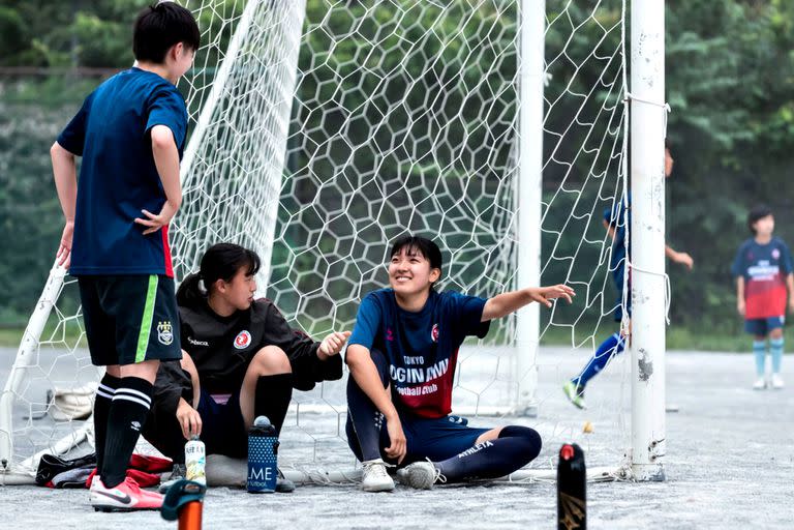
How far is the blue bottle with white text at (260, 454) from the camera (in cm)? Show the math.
Edge pixels: (263, 416), (262, 493)
True size ≈ 25.8 cm
Apparent size = √((263 - 262)² + (493 - 416)²) = 77 px
Focal length ≈ 2360 px
Distance = focal length · true size / apparent size = 2360 · 25.8 / 77 = 790.8 cm
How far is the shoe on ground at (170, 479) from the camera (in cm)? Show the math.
Edge pixels: (184, 464), (162, 494)
True size ≈ 12.9 cm
Apparent size = √((184 - 162)² + (494 - 464)²) = 37 px
Distance = focal length · true size / apparent size = 2360 · 12.9 / 37 = 822.8 cm
